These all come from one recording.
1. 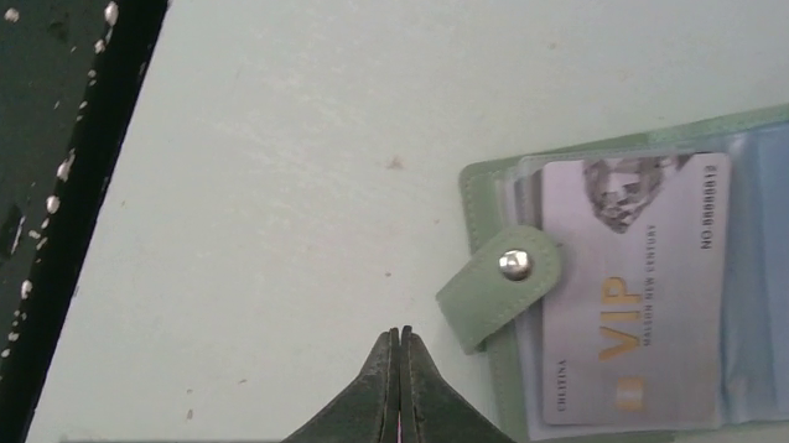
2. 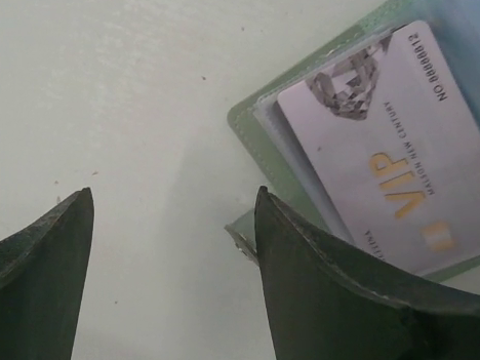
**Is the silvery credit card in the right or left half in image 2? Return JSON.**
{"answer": "right"}

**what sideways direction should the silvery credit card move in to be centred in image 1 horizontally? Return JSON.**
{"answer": "left"}

